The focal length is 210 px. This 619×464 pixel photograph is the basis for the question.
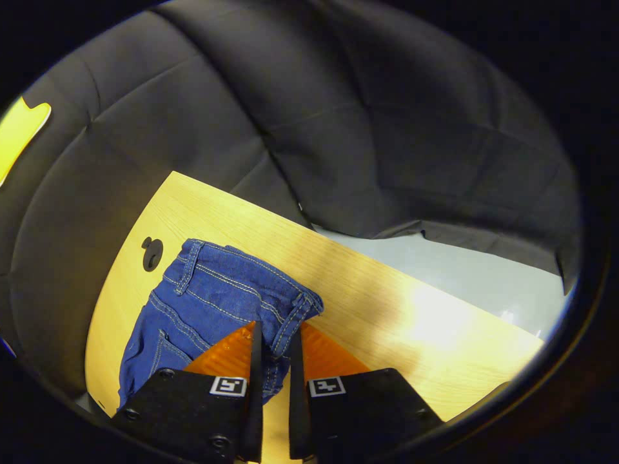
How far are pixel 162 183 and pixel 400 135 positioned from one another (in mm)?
530

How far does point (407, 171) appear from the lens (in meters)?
0.461

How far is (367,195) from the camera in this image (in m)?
0.576

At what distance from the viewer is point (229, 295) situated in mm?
151

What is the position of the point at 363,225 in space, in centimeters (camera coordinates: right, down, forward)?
(19.2, -2.7, 70.6)

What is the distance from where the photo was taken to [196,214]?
0.857 feet

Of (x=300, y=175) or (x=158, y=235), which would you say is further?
(x=300, y=175)

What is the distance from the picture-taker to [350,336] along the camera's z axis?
141 millimetres

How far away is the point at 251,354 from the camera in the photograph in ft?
0.275

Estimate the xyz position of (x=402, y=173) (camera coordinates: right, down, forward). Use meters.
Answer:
(0.245, -0.167, 0.474)

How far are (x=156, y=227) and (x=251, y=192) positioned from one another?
32.6 cm

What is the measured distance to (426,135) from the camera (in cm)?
34.5

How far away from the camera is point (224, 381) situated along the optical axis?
0.053 meters

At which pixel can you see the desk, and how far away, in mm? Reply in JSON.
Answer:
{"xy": [425, 315], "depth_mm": 134}

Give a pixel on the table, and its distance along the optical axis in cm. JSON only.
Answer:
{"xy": [374, 303], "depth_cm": 15.1}

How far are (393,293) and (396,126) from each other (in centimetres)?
40.0

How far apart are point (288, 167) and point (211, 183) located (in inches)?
8.52

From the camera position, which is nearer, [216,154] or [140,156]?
[140,156]

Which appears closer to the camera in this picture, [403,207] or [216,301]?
[216,301]
